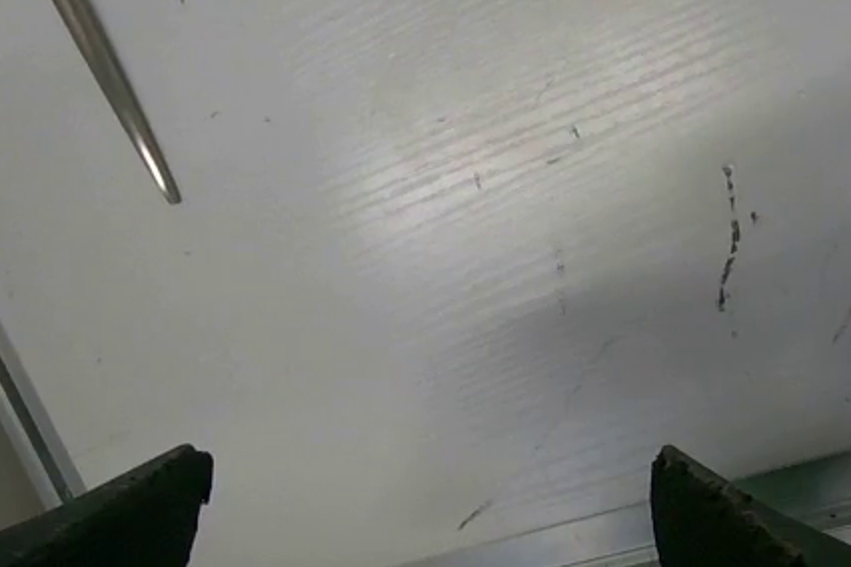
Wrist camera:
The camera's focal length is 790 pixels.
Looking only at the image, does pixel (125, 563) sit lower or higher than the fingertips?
lower
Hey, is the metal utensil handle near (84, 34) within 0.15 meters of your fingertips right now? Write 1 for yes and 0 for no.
0
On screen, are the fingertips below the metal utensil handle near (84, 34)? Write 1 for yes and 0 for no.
1
